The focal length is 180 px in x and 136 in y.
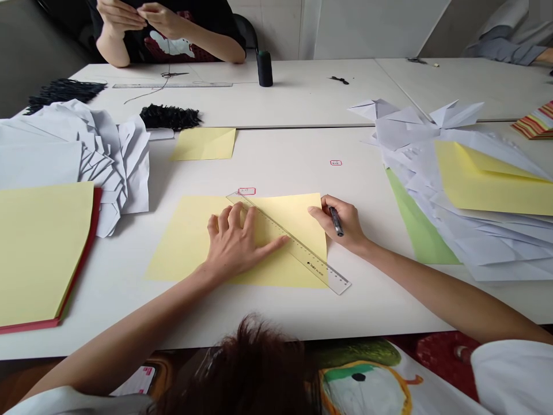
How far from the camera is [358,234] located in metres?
0.275

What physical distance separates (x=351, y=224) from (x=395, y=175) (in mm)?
240

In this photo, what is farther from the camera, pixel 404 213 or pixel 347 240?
pixel 404 213

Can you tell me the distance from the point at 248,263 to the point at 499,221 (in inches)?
17.87

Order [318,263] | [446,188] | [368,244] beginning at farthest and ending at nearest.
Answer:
[446,188] > [318,263] > [368,244]

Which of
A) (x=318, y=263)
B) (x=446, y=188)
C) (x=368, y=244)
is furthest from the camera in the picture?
(x=446, y=188)

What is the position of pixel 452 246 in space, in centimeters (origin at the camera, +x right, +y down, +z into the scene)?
(30.9, 9.0, 30.2)

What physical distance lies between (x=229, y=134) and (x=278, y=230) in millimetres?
372

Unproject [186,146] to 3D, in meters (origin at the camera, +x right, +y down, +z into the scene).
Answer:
(-0.227, -0.206, 0.474)

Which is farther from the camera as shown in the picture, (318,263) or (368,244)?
(318,263)

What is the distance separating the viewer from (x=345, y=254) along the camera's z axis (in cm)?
31.0

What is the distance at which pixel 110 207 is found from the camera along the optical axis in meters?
0.369

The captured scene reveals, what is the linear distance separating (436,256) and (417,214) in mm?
107

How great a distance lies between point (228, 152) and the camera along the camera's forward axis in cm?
46.1

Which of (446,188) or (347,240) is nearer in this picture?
(347,240)

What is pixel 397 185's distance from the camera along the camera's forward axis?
38.7 centimetres

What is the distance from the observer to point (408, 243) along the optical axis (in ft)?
1.051

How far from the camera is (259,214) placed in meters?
0.360

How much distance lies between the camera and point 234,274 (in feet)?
0.909

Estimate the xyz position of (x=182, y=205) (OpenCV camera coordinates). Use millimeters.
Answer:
(-191, -4, 382)

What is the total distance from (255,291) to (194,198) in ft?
0.863

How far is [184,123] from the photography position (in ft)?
1.645

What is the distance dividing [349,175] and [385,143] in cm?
17.6
